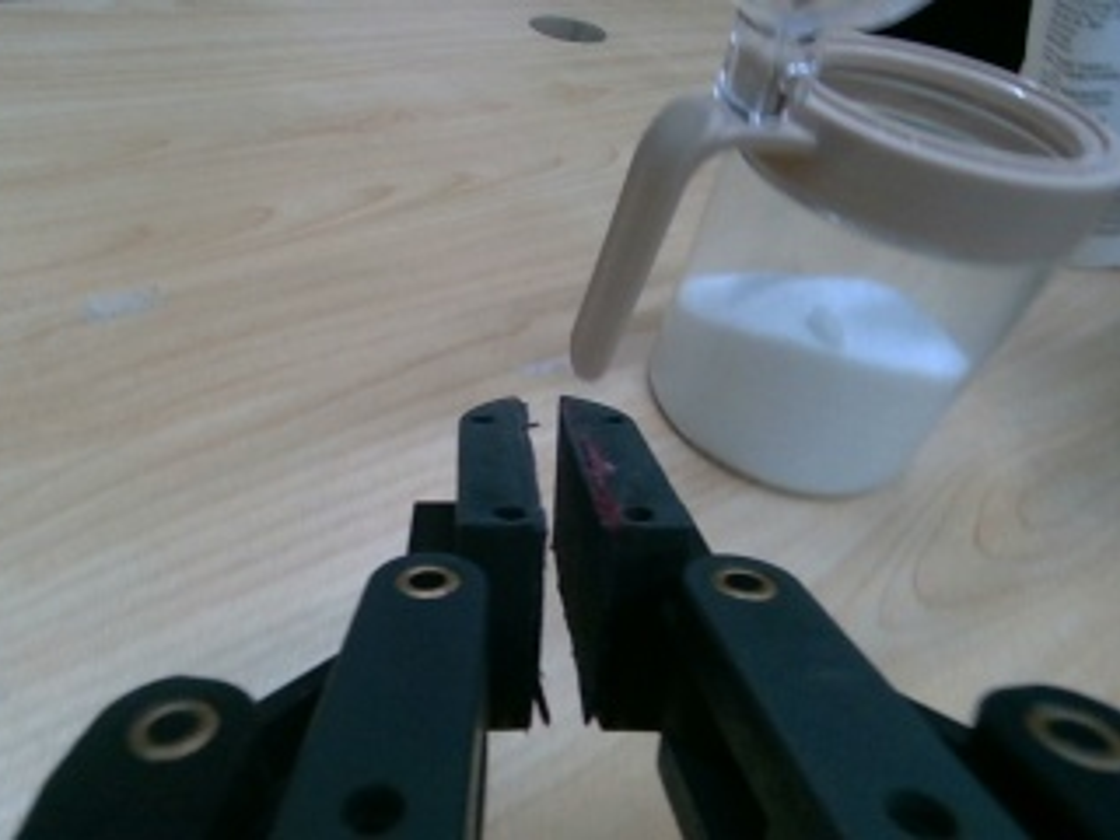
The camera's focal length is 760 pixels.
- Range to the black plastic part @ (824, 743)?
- 2.5 inches.
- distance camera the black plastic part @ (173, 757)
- 2.5 inches.
